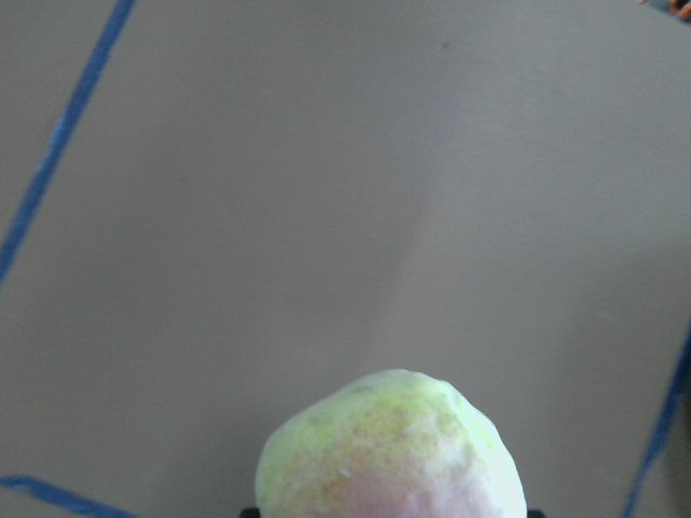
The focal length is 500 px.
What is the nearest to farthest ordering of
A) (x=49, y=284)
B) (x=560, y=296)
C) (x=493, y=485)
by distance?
(x=493, y=485), (x=49, y=284), (x=560, y=296)

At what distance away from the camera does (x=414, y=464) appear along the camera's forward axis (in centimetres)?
16.3

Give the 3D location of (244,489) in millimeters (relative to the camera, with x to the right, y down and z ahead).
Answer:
(-58, 132, 285)

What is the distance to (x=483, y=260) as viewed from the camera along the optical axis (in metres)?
0.305

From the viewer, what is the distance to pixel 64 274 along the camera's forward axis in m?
0.285

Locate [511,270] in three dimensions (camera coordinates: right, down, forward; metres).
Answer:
(0.101, 0.008, 0.305)

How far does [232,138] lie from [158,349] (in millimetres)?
130

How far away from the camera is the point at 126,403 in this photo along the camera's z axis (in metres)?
0.283

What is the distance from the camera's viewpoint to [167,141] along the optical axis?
29.5cm

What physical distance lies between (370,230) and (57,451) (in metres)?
0.217

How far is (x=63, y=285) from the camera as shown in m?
0.284

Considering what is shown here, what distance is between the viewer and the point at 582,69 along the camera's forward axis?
0.318 meters

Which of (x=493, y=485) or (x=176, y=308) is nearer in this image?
(x=493, y=485)

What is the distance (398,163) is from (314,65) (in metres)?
0.079

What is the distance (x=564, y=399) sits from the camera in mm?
303

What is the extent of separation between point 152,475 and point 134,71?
0.234 meters

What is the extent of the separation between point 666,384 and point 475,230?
15.3cm

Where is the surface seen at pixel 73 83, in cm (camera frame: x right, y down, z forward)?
(-16.0, -10.2, 29.2)

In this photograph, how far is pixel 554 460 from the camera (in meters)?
0.300

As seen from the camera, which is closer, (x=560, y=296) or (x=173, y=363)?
(x=173, y=363)

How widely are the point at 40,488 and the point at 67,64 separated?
9.56 inches

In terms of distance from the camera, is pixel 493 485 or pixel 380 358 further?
pixel 380 358

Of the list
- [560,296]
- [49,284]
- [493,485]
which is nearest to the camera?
[493,485]
